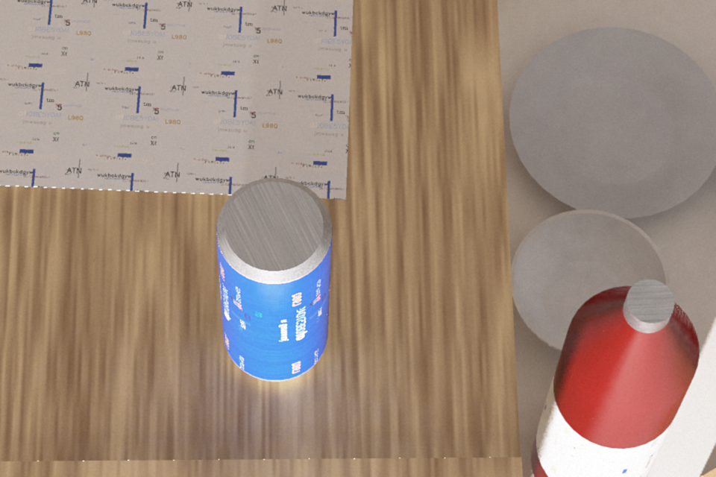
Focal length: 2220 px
* **farther from lens, the plate at x=615, y=121 or the can at x=274, y=277:** plate
* **closer to camera (the bowl at x=578, y=267 vs the bottle at x=617, y=384):** bottle
* **point x=643, y=52 distance from viewpoint (meters):** 1.80
* **distance from camera to point x=362, y=290 (meters):** 1.15
* **d(the bowl at x=578, y=267, point x=316, y=210) (meters):** 0.74
